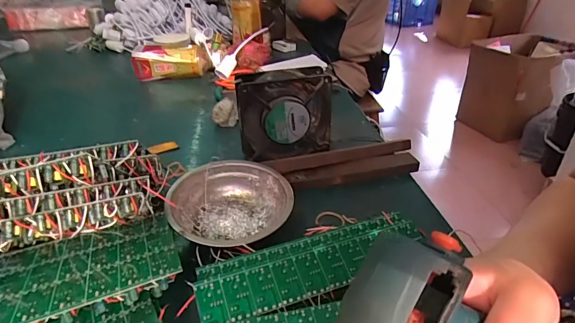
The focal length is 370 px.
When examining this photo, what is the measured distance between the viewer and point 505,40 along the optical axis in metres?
2.203

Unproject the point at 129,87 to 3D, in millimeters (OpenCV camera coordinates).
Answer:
(-350, -165, 827)

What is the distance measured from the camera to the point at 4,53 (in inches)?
37.85

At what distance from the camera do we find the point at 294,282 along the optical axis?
300mm

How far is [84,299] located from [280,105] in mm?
311

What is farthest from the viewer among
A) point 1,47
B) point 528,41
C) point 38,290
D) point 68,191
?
point 528,41

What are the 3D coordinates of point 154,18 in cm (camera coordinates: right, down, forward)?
(-36.3, -39.0, 101.9)

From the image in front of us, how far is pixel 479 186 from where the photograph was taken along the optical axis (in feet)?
6.140

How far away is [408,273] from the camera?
153 millimetres

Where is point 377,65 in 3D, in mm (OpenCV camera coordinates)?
(321, -341, 1330)

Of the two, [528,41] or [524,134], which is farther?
[528,41]

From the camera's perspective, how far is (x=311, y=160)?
1.537 feet

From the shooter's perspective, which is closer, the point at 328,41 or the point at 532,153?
the point at 328,41

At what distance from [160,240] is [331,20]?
39.46 inches

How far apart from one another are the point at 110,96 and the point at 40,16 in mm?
627

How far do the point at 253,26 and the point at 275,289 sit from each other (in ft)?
2.294

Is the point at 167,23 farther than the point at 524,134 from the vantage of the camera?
No

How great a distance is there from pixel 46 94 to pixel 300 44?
2.062 feet

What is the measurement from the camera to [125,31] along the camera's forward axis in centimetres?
98.9

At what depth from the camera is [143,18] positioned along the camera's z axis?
1.012 meters

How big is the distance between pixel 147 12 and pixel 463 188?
1.609m

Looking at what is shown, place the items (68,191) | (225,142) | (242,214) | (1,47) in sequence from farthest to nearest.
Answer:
1. (1,47)
2. (225,142)
3. (242,214)
4. (68,191)

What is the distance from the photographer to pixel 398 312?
0.150m
